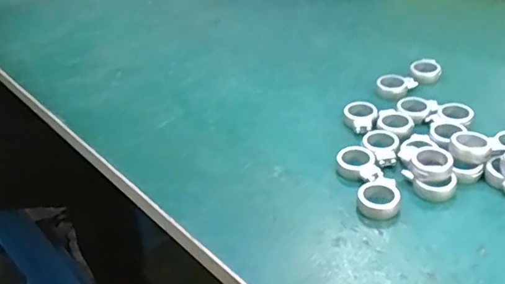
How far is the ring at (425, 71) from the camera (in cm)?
43.7
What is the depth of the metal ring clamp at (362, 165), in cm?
34.1
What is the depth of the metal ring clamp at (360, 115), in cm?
38.7
